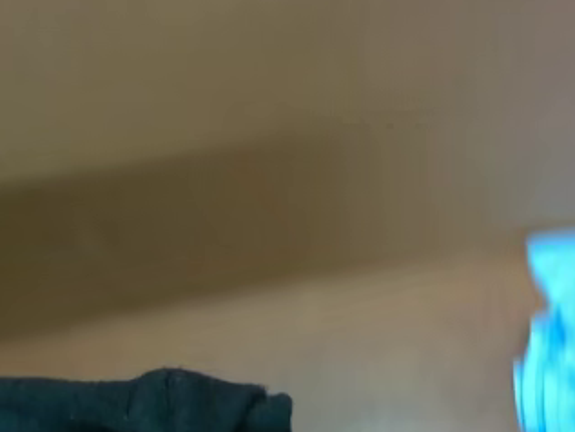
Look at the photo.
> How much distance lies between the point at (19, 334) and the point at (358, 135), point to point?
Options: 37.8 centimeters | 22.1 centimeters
37.8 centimeters
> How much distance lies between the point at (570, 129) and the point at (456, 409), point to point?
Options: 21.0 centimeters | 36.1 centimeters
21.0 centimeters
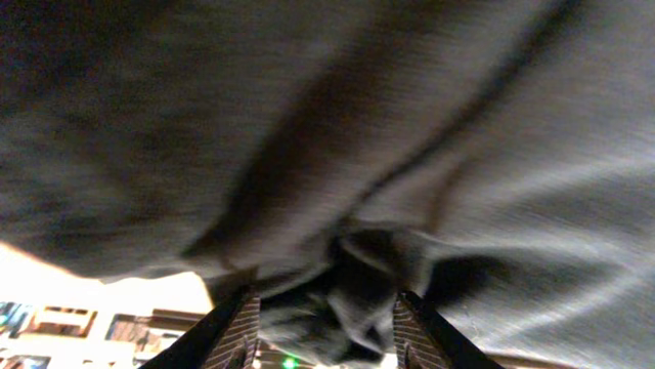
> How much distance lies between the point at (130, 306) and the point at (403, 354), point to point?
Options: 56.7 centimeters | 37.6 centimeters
37.6 centimeters
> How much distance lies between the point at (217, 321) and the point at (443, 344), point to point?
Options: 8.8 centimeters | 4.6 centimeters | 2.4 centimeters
4.6 centimeters
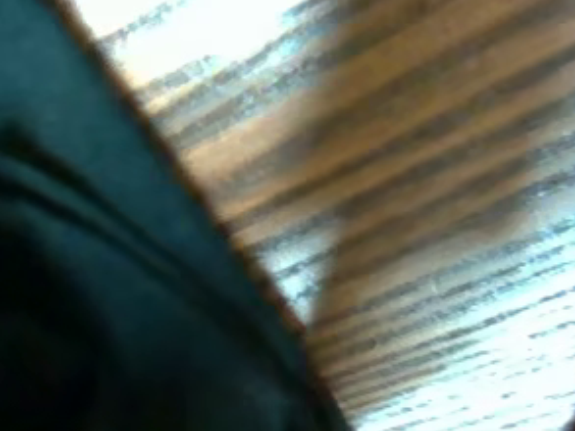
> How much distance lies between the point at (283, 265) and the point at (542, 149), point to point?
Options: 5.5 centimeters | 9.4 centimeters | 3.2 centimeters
3.2 centimeters
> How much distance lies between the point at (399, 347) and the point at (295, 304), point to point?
1.5 centimeters
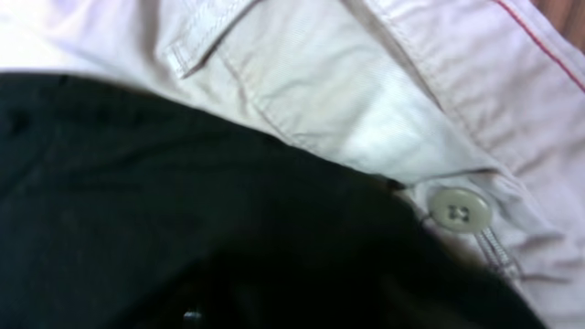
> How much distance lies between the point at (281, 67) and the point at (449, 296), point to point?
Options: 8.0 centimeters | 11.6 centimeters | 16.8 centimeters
8.0 centimeters
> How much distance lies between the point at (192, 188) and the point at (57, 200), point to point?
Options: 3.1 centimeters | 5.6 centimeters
5.6 centimeters
